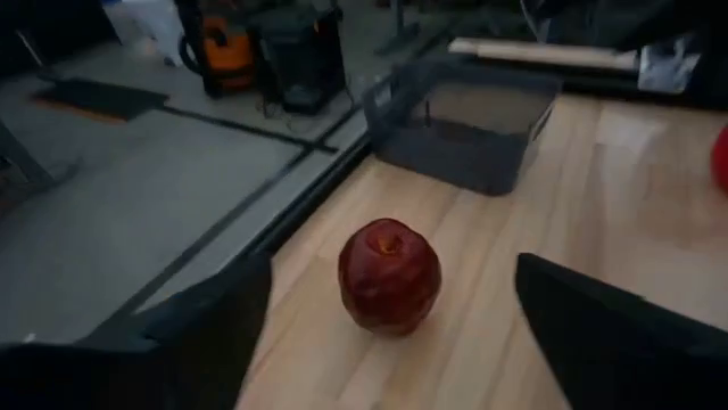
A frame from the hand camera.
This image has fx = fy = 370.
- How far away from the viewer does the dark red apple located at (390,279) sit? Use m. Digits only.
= 0.230
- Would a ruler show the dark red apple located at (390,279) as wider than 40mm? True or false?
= true
